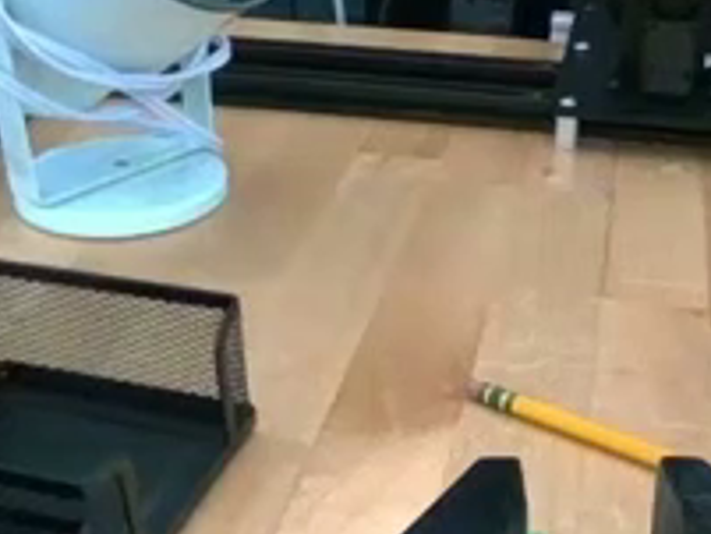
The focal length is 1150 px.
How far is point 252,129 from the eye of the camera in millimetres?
677

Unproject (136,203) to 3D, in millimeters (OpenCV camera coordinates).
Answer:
(-104, -30, 564)

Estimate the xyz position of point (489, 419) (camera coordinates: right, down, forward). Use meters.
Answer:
(0.051, 0.057, 0.421)

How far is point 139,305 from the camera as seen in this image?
1.322ft

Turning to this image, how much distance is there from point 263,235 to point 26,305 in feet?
0.520

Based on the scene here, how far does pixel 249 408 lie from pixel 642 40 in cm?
34.7

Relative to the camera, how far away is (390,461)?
398mm

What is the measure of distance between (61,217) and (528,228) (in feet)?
0.731

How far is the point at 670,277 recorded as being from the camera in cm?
51.4

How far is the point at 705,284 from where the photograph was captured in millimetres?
507

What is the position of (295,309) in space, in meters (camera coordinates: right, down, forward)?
(-0.024, 0.018, 0.492)

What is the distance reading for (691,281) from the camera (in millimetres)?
511

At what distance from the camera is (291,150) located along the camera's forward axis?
2.130 feet

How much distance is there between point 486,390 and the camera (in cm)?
43.2

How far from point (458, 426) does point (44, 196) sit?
0.831 feet

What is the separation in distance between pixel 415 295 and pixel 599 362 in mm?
91

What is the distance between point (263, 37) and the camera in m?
0.796
